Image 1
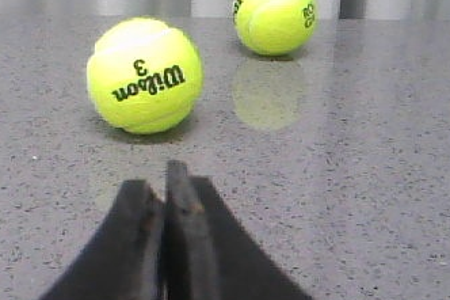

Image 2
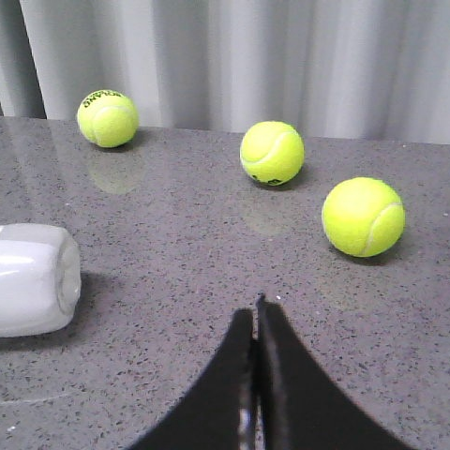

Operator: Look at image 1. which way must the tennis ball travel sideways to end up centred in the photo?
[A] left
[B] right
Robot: B
